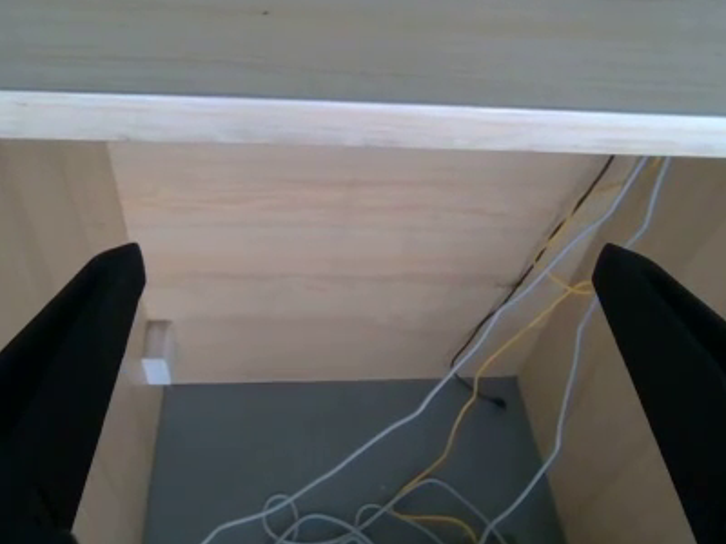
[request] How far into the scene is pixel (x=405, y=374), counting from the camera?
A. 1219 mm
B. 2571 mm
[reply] A
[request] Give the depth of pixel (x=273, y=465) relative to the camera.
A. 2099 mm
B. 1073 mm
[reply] B
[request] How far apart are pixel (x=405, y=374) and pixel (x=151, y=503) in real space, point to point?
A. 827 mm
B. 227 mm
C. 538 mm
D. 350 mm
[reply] C
